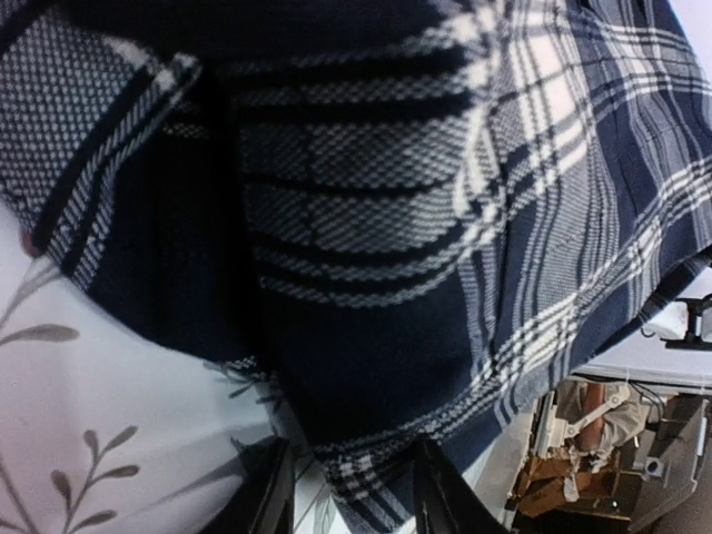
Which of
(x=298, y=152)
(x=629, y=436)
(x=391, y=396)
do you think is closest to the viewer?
(x=298, y=152)

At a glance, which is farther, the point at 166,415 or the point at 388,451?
the point at 388,451

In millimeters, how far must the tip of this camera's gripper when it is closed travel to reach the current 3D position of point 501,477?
512

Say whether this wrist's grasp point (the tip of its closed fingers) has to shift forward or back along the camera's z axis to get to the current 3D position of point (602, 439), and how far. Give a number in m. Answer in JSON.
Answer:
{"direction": "forward", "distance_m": 0.997}

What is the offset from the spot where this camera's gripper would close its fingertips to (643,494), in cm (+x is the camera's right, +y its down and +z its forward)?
(74.8, 54.6, 55.2)

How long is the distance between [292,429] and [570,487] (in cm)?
447.8

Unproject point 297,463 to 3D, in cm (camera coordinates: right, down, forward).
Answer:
(-1.6, 5.8, 9.8)

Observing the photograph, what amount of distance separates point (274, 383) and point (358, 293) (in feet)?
0.13

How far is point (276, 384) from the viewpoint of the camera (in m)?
0.09

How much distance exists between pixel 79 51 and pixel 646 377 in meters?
0.89

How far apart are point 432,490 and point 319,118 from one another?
0.08m

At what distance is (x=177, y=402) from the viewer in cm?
6.7

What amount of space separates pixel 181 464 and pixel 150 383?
0.068 feet

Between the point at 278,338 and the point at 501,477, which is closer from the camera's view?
the point at 278,338

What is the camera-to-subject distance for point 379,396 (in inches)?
3.17

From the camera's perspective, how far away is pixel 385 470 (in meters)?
0.09

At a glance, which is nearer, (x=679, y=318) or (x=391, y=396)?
(x=391, y=396)

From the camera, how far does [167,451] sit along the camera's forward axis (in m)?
0.06

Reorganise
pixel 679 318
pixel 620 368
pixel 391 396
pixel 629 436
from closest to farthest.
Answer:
pixel 391 396 → pixel 679 318 → pixel 620 368 → pixel 629 436

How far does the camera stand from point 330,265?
0.215 feet

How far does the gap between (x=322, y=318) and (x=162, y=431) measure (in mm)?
40

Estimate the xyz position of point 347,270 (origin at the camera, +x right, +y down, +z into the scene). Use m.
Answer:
(-0.001, 0.002, 0.066)

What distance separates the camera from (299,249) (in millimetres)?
65

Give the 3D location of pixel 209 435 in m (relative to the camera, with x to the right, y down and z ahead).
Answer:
(-0.031, 0.038, 0.074)

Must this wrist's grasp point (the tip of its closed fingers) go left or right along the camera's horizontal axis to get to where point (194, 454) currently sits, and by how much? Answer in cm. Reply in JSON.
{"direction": "left", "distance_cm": 3.5}

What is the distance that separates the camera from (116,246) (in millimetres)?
53

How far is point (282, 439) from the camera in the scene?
8.8cm
